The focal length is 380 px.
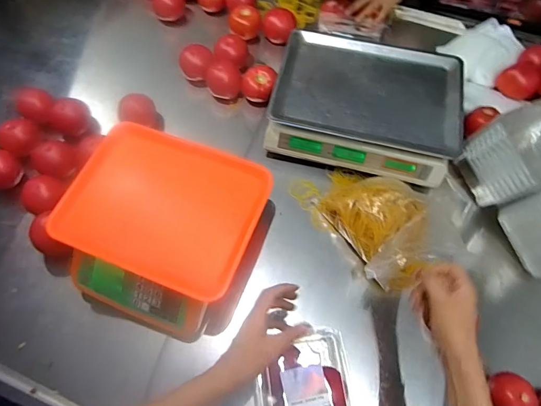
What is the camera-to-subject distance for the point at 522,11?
1.14 metres

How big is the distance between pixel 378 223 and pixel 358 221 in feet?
0.11

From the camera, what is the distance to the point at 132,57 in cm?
106.2

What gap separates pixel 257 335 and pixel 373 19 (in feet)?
2.50

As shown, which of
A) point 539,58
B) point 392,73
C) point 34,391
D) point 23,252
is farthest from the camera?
point 539,58

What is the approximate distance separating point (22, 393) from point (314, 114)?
666mm

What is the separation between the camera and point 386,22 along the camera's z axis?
89.7cm

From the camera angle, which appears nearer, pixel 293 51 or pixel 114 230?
pixel 114 230

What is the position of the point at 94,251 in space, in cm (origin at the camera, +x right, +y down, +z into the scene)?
(-27.2, 7.4, 57.8)

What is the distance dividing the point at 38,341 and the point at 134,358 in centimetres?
15.6

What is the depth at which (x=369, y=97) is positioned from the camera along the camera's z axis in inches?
28.52

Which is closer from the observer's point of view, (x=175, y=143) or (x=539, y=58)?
(x=175, y=143)

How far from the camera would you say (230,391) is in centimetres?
44.3

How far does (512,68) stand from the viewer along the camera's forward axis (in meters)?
0.87

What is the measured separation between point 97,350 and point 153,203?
0.27 m

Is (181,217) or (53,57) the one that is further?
(53,57)

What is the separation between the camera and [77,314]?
2.070ft

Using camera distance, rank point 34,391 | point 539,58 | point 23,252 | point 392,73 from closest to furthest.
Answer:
point 34,391
point 23,252
point 392,73
point 539,58

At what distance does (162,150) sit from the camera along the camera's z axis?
61.9cm

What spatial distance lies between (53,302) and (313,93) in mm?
590

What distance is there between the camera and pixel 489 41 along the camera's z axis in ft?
3.02

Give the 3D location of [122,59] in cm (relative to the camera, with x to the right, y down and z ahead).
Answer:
(-41.0, -39.8, 104.1)

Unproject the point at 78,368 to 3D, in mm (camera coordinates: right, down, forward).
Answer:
(-313, 270, 609)
